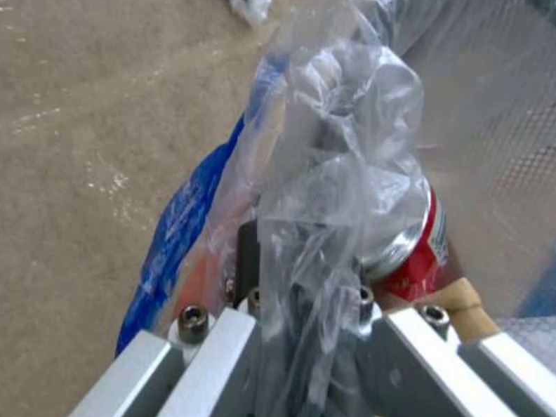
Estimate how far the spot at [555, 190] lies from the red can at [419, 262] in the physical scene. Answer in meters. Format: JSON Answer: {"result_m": 0.113}
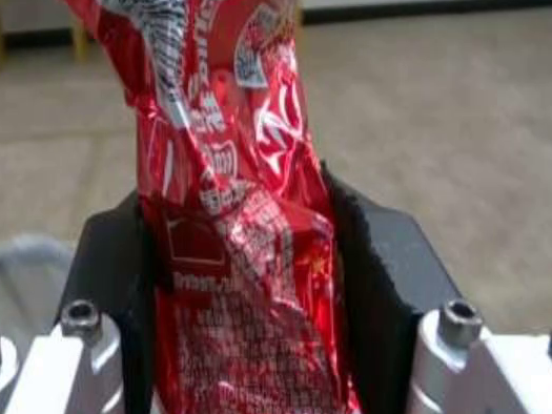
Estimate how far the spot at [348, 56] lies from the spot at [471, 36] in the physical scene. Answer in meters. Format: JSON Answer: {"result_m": 0.485}
